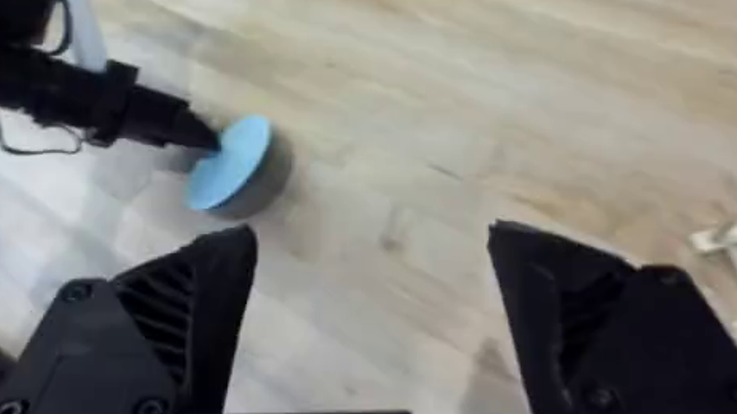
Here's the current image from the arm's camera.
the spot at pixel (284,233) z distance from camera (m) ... 0.565
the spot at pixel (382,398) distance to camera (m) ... 0.488
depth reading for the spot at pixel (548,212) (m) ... 0.493
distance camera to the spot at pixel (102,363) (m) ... 0.121
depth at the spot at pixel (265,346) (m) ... 0.535
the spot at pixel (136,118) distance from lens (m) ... 0.533
